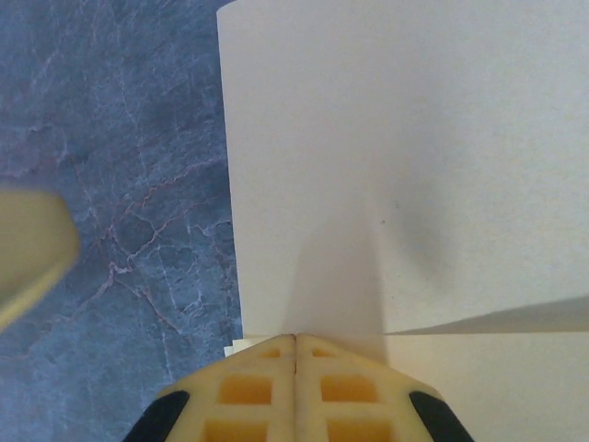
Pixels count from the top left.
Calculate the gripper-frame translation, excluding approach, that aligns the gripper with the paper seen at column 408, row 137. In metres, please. right: 0.025m; up: 0.053m
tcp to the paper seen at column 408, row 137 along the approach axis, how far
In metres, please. about 0.014m
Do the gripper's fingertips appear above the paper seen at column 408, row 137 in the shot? no
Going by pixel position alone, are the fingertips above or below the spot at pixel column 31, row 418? above
